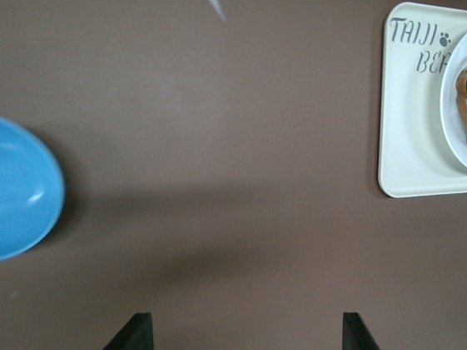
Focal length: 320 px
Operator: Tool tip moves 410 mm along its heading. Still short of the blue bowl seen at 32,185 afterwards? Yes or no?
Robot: No.
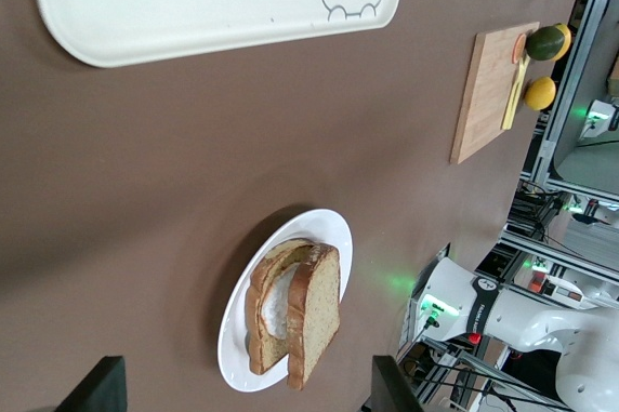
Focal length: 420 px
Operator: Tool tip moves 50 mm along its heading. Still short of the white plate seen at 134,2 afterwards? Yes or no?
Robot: Yes.
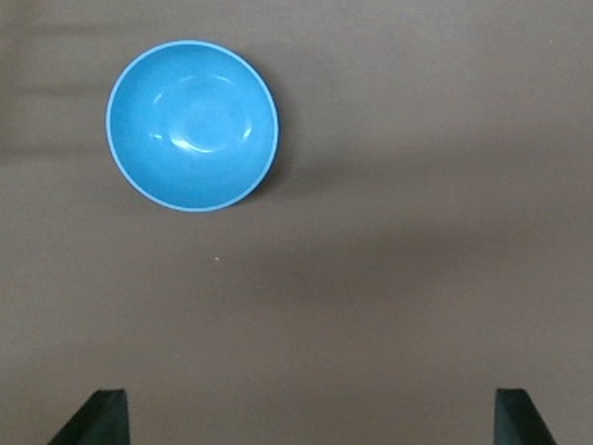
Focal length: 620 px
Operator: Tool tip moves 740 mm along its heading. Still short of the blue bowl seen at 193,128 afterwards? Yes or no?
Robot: No.
